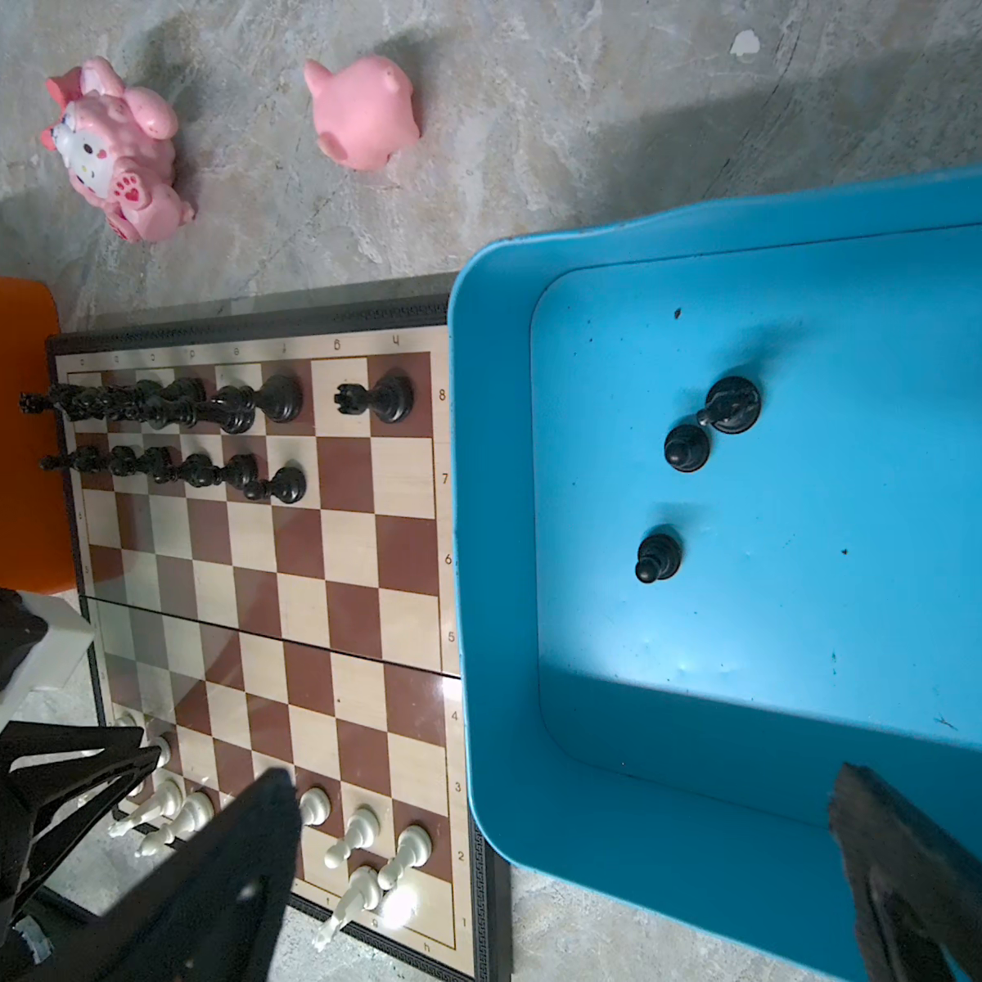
Input: If this photo were flipped left to right, which half would the pink kitty figurine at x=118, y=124 appear in, right or left?
Output: Right
Input: Which way does the pink kitty figurine travel if it's shoved outward, away from the photo's middle, right or left?
Output: Left
